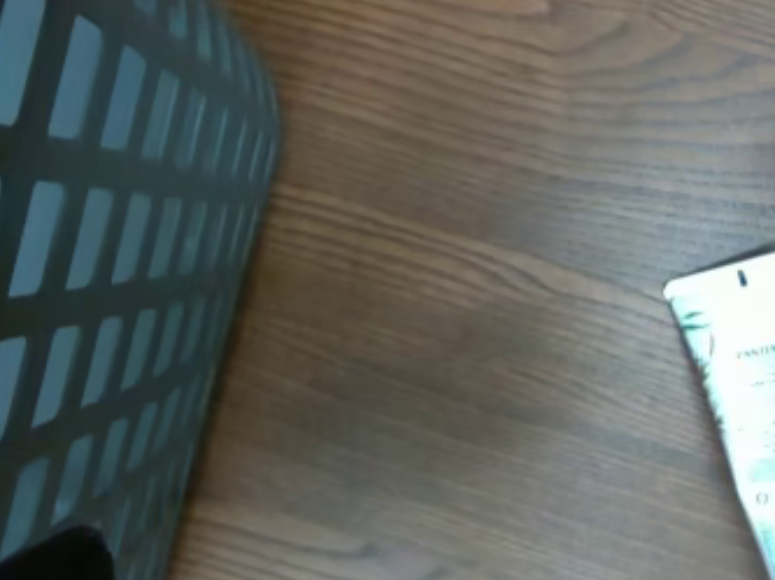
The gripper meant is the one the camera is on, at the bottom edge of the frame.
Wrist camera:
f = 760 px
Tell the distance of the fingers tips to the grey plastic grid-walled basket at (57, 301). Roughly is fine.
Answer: 6 inches
